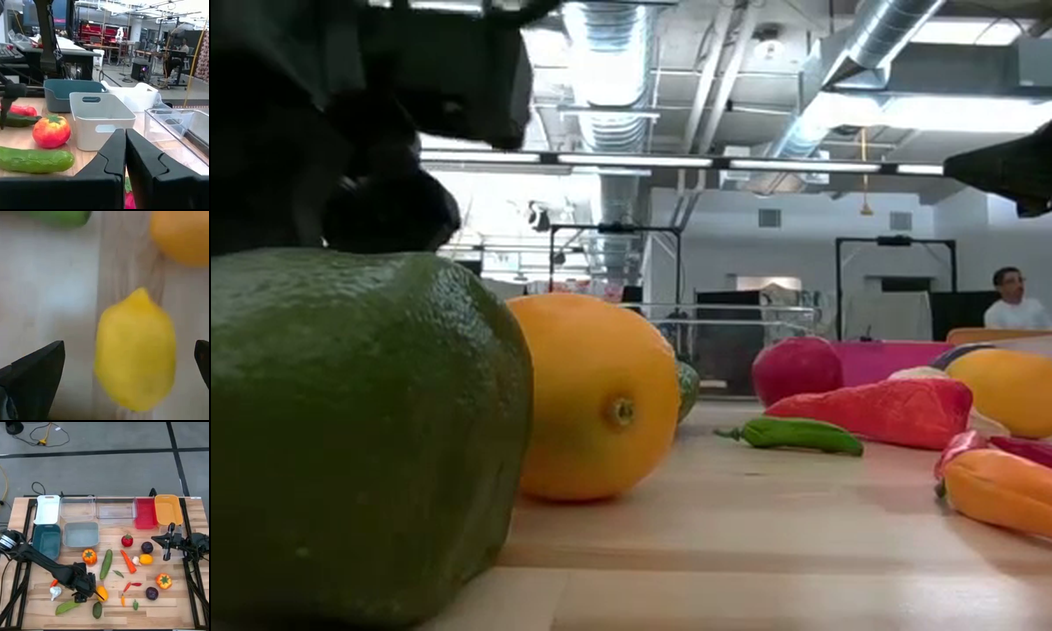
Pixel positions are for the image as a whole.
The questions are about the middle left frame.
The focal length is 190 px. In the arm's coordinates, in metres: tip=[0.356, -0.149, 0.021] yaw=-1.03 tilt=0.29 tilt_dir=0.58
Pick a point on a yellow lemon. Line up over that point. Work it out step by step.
Yellow lemon: pixel (135, 350)
Going straight down, the gripper lands at: (130, 350)
Gap right in the picture: about 0.003 m
Gap up in the picture: about 0.001 m
Picture right, in the arm's axes = (cos(yaw), sin(yaw)) = (cos(-1.03), sin(-1.03)) = (0.515, -0.857)
Picture up, in the arm's axes = (-sin(yaw), cos(yaw)) = (0.857, 0.515)
Move = gap right * picture right + gap up * picture up = 0.003 * (0.515, -0.857) + 0.001 * (0.857, 0.515) = (0.002, -0.002) m
Target = tip + move = (0.356, -0.149) + (0.002, -0.002) = (0.358, -0.151) m
Distance to move = sqrt(0.002^2 + (-0.002)^2) = 0.003 m
Lined up before moving (within 0.02 m)? 0.003 < 0.02, so yes
